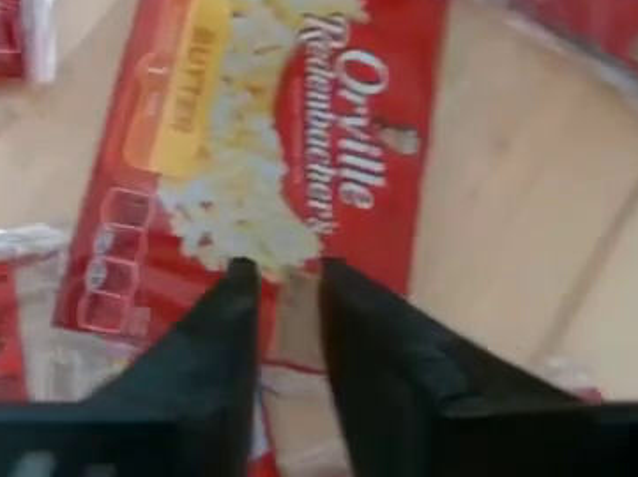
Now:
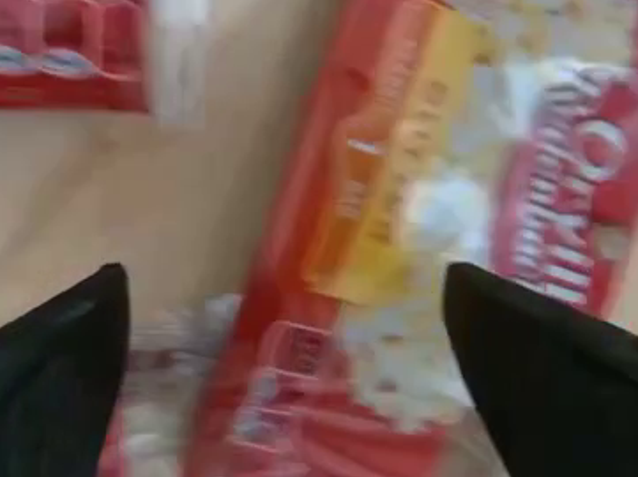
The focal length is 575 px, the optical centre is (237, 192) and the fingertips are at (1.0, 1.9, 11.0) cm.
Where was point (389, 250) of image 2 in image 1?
[189, 136]
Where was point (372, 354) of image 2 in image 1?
[188, 213]
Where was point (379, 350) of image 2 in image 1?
[194, 211]
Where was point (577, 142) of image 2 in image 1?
[339, 66]
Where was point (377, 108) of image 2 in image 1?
[163, 47]
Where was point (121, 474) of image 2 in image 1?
[15, 312]
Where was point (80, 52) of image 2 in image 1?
out of view
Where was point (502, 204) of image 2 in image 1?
[284, 109]
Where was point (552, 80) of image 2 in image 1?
[300, 24]
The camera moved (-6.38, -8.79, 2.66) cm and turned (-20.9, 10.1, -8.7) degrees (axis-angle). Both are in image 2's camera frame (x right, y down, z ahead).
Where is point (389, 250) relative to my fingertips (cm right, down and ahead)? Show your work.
Same point in image 1: (189, 136)
Lens distortion: small
Corrected for the turn = (189, 136) rotated by (20.9, -10.1, 8.7) degrees = (100, -116)
Parallax in y = -116 - 250 = -366 px
Pixels from centre = -116 - 192 = -308 px
Depth = (focal length * move down - pixels from centre * move ahead) / parallax = (575 * (-8.79) - (-308) * 2.66) / (-366) = (-5054.25 - (-819.28)) / (-366) = -4234.97 / (-366) = 11.6 cm
Right of the camera = (x - centre x) * depth / focal length = (389 - 237) * 11.6 / 575 = 3.1 cm
Down from the camera = (y - centre y) * depth / focal length = (250 - 192) * 11.6 / 575 = 1.2 cm
From the fingertips = (right, down, depth) - fingertips = (3.1, 1.2, 11.6) - (1.0, 1.9, 11.0) = (2.1, -0.7, 0.6) cm
Between the fingers? maybe
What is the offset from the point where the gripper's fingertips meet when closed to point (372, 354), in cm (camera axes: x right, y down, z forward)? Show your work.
Same point in image 1: (188, 213)
Lens distortion: small
Corrected for the turn = (188, 213) rotated by (20.9, -10.1, 8.7) degrees = (91, -23)
Parallax in y = -23 - 354 = -377 px
Pixels from centre = -23 - 192 = -215 px
Depth = (focal length * move down - pixels from centre * move ahead) / parallax = (575 * (-8.79) - (-215) * 2.66) / (-377) = (-5054.25 - (-571.9)) / (-377) = -4482.35 / (-377) = 11.9 cm
Right of the camera = (x - centre x) * depth / focal length = (372 - 237) * 11.9 / 575 = 2.8 cm
Down from the camera = (y - centre y) * depth / focal length = (354 - 192) * 11.9 / 575 = 3.4 cm
From the fingertips = (right, down, depth) - fingertips = (2.8, 3.4, 11.9) - (1.0, 1.9, 11.0) = (1.8, 1.5, 0.9) cm
Between the fingers? maybe
